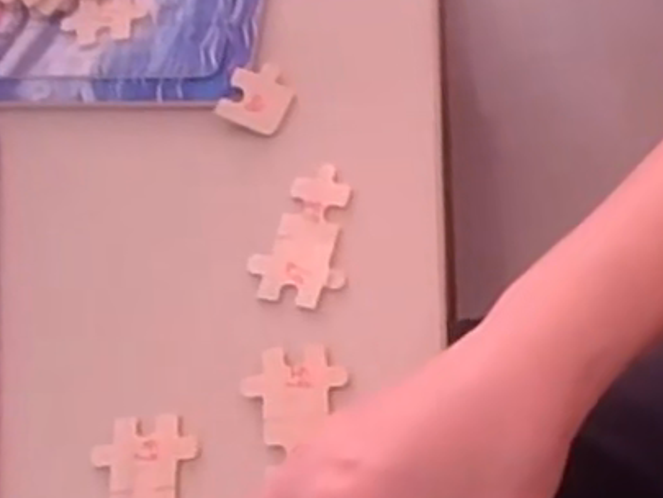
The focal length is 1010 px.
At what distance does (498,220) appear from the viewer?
1.201m

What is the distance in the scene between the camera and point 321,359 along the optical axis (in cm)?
38.6

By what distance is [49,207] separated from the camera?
436 mm

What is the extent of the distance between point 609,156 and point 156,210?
0.874 metres

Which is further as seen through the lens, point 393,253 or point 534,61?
point 534,61

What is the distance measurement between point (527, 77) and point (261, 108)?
0.782 meters

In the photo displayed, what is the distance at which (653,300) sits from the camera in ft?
0.998

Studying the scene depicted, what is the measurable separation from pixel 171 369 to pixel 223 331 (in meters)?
0.024

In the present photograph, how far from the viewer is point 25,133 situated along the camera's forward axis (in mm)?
454

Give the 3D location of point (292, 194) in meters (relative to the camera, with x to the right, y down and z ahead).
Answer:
(-0.016, -0.022, 0.416)

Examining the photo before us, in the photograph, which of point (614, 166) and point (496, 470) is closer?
point (496, 470)

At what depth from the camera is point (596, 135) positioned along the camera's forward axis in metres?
1.183

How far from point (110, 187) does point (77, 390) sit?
0.087 meters

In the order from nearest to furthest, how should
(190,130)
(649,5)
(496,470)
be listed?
(496,470), (190,130), (649,5)

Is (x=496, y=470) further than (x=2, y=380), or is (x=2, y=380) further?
(x=2, y=380)

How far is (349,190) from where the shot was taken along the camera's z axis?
0.411 meters

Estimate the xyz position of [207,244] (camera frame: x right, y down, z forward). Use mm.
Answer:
(-50, -2, 415)

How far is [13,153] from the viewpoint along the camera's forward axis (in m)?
0.450

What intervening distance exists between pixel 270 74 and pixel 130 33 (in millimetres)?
69

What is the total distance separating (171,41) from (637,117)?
858 mm

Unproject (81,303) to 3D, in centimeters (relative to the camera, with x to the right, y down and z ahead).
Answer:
(-9.8, 2.2, 41.4)

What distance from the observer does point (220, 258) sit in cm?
41.1

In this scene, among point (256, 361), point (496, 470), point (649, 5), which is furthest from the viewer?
point (649, 5)
